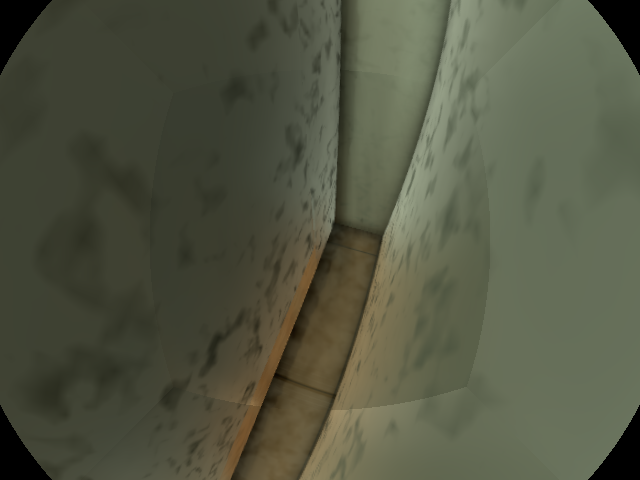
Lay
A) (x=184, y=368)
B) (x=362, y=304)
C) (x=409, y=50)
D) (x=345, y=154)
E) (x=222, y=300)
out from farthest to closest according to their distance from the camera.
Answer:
(x=362, y=304) > (x=345, y=154) > (x=409, y=50) > (x=222, y=300) > (x=184, y=368)

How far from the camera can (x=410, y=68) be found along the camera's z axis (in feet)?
0.608

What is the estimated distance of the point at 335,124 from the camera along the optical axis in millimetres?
278

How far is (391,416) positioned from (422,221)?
14.0 cm

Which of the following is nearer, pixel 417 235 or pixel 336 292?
pixel 417 235

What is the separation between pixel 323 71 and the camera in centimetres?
17.5

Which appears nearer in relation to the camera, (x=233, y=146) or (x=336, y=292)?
(x=233, y=146)

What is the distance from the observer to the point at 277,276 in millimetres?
231

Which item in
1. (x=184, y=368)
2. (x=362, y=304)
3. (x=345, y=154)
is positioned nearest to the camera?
(x=184, y=368)

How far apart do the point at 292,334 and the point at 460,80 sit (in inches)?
16.93

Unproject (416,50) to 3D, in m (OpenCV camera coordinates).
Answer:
(0.110, -0.216, 0.163)

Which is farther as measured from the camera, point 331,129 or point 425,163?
point 331,129

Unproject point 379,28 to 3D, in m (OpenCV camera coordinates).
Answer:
(0.067, -0.239, 0.155)

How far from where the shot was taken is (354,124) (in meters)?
0.284

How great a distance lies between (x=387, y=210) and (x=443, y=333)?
365 millimetres

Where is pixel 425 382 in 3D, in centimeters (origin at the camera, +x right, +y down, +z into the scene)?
(4.3, 5.8, 6.7)

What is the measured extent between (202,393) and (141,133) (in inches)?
6.86

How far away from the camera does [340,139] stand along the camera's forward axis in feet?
1.034

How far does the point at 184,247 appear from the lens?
0.089 metres

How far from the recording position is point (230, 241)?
0.419ft

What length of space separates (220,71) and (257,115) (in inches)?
1.66

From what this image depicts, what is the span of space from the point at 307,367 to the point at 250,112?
38.9 cm

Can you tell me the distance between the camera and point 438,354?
68 millimetres
